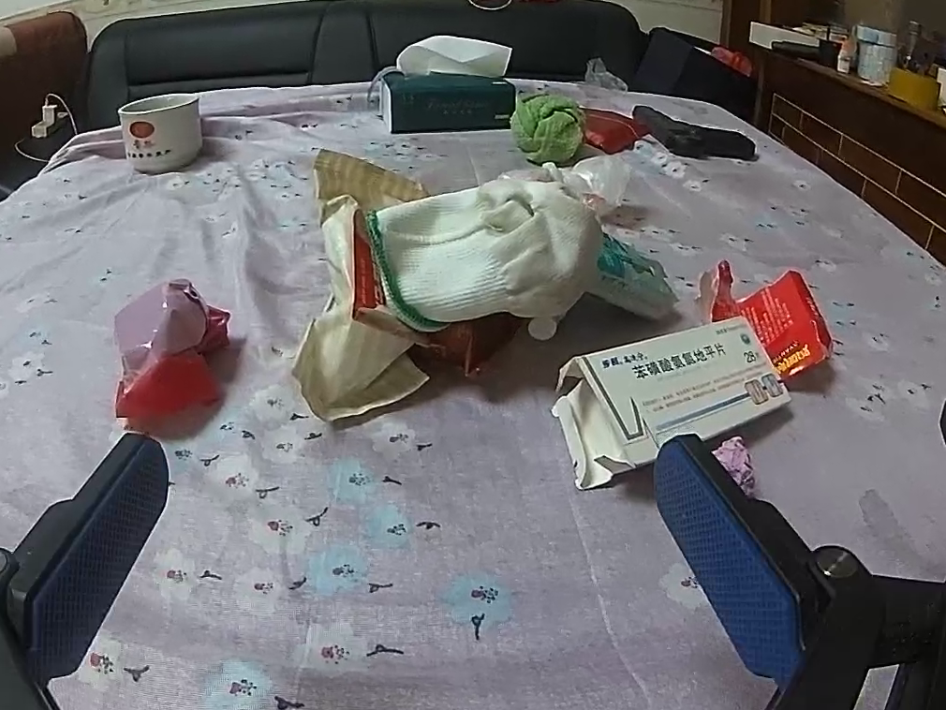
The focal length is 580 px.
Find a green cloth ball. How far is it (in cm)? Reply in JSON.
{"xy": [546, 125], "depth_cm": 53.1}
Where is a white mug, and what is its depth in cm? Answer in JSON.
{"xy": [161, 132], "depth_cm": 51.7}
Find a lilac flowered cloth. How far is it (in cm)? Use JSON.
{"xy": [416, 585], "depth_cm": 17.1}
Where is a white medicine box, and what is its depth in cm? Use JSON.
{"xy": [687, 396], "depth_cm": 20.9}
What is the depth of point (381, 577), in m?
0.174
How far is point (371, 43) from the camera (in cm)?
160.3
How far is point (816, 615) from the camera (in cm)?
5.2
